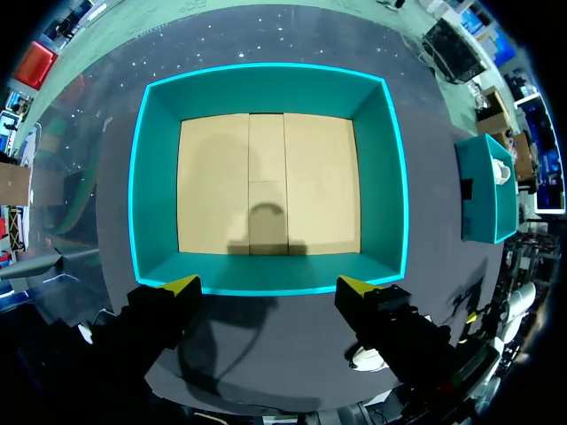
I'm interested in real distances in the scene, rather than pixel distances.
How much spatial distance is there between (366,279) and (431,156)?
0.397m

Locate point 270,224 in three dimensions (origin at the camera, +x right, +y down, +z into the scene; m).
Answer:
(-0.011, 0.022, 0.334)

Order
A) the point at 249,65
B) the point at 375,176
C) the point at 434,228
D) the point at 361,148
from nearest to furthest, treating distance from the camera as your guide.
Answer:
the point at 249,65 < the point at 375,176 < the point at 361,148 < the point at 434,228

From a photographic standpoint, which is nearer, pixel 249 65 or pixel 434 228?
pixel 249 65

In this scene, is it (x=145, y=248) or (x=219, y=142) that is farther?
(x=219, y=142)

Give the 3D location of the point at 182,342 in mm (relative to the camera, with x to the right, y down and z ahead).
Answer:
(-231, 322, 336)

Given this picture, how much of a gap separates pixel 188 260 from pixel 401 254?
33.0cm

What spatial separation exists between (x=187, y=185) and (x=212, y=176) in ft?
0.176

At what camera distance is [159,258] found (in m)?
0.255

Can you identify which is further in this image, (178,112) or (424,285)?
(424,285)

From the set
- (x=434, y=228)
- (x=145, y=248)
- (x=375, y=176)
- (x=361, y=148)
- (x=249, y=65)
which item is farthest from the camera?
(x=434, y=228)

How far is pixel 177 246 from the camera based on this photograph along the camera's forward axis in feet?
1.074

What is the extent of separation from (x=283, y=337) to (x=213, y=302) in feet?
0.563

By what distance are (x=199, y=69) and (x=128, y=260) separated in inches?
18.98

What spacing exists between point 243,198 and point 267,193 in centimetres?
4.4

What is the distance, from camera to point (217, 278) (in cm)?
22.9

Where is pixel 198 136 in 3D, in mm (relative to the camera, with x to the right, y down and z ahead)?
(-155, -148, 326)

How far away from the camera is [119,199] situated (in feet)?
1.064

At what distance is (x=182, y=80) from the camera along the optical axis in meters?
0.200

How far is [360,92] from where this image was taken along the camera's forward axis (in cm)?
24.2

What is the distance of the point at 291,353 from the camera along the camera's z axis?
13.59 inches

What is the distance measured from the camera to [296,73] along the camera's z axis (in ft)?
0.702

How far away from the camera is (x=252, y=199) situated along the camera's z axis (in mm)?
333
